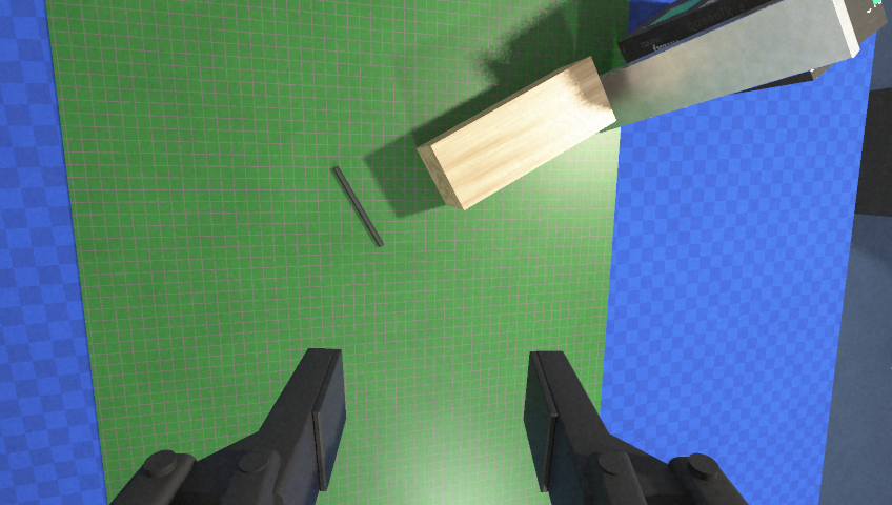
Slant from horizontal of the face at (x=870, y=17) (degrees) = 0
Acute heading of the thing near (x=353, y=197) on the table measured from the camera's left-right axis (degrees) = 61
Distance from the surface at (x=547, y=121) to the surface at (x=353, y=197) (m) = 0.152
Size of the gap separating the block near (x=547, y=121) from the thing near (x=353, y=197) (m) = 0.058
